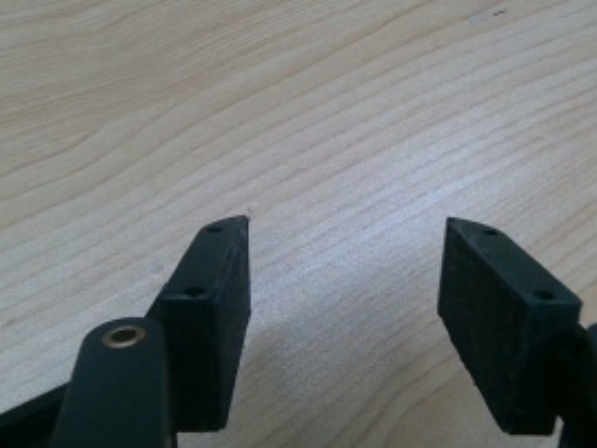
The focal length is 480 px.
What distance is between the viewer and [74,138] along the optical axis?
0.151 metres

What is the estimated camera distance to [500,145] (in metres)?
0.151

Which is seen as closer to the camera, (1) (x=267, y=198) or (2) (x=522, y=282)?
(2) (x=522, y=282)

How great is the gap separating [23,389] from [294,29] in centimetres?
14.4

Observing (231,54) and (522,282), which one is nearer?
(522,282)

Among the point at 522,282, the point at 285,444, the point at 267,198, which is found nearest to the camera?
the point at 522,282

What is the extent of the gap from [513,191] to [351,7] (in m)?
0.097

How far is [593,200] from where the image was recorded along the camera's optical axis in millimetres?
140

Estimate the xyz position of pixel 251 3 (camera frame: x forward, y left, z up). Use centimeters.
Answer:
(18.7, 1.8, 8.6)

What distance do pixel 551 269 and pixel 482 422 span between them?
4.7cm

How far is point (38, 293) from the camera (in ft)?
0.406

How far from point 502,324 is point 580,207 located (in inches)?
3.27

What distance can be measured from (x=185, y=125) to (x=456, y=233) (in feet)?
0.316

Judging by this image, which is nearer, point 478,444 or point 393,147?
point 478,444

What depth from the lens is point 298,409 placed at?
11.0 cm

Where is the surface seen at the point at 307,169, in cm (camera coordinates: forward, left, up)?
(14.5, -0.3, 1.6)

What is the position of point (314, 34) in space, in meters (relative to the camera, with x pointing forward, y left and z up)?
(0.178, -0.006, 0.070)

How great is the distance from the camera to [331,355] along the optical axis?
0.116 m

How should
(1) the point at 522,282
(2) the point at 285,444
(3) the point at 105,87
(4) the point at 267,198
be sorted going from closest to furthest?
(1) the point at 522,282
(2) the point at 285,444
(4) the point at 267,198
(3) the point at 105,87

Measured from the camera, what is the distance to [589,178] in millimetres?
145

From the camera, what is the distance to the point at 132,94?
161 millimetres

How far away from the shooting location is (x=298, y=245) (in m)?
0.132

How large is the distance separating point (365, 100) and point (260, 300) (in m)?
0.078
